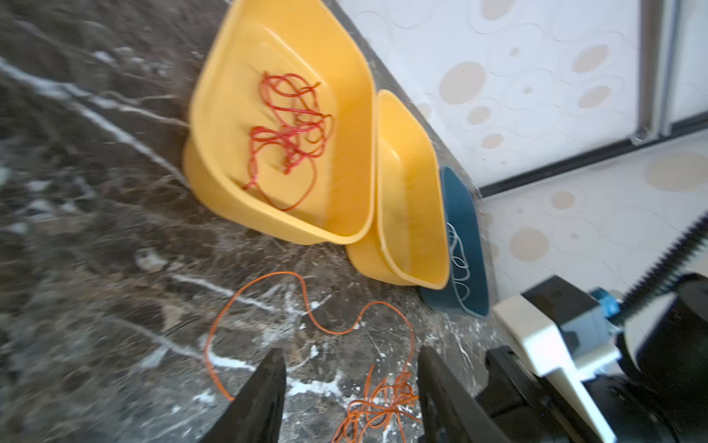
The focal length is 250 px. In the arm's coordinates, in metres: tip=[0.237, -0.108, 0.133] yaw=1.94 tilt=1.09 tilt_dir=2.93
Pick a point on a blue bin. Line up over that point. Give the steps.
Blue bin: pixel (448, 302)
Where the gripper would land: (216, 348)
Gap right in the image ≈ 0.295 m
Gap up in the image ≈ 0.041 m
Image right, in the arm's axes = (cos(yaw), sin(yaw)) = (cos(1.94), sin(1.94)) = (-0.361, 0.933)
Image up, in the arm's axes = (-sin(yaw), cos(yaw)) = (-0.933, -0.361)
Move = gap right × image right + gap up × image up = 0.295 × (-0.361, 0.933) + 0.041 × (-0.933, -0.361) = (-0.145, 0.260) m
New position = tip + move = (0.237, -0.108) + (-0.145, 0.260) = (0.092, 0.152) m
Length of the move = √((-0.145)² + 0.260²) = 0.298 m
Lined up before moving (within 0.02 m)? 0.298 ≥ 0.02, so no
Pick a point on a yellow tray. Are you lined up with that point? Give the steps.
Yellow tray: pixel (281, 37)
Where the gripper would land: (216, 348)
Gap right in the image ≈ 0.013 m
Gap up in the image ≈ 0.304 m
Image right, in the arm's axes = (cos(yaw), sin(yaw)) = (cos(1.94), sin(1.94)) = (-0.361, 0.933)
Image up, in the arm's axes = (-sin(yaw), cos(yaw)) = (-0.933, -0.361)
Move = gap right × image right + gap up × image up = 0.013 × (-0.361, 0.933) + 0.304 × (-0.933, -0.361) = (-0.288, -0.098) m
New position = tip + move = (0.237, -0.108) + (-0.288, -0.098) = (-0.051, -0.206) m
Length of the move = √((-0.288)² + (-0.098)²) = 0.304 m
Lined up (within 0.02 m)? 0.304 ≥ 0.02, so no
